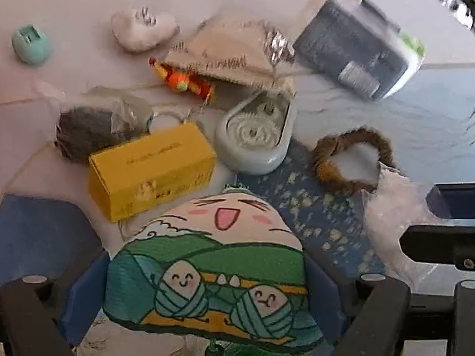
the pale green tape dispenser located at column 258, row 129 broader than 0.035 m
yes
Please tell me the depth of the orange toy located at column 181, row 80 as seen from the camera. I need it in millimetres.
about 337 mm
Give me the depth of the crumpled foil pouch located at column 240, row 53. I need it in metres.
about 0.334 m
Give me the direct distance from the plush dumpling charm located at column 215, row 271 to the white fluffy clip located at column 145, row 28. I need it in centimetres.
about 26.8 cm
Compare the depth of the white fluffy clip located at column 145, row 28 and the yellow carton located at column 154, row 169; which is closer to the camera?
the yellow carton
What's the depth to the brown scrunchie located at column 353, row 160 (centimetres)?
about 33.0 cm
